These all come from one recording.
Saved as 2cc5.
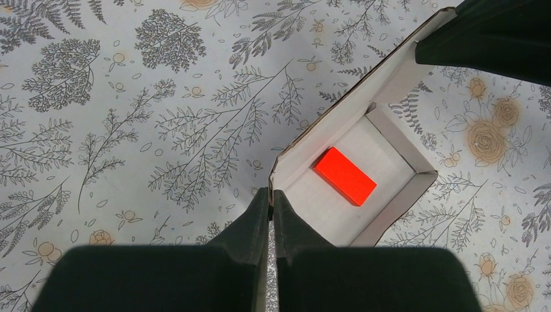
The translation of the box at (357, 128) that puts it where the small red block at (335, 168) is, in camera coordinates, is 2.5 cm left, 3.6 cm down and 2.2 cm back.
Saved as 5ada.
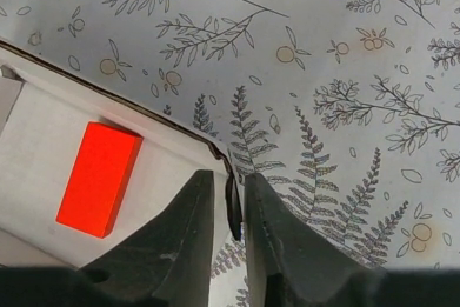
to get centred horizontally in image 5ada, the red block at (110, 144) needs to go right.
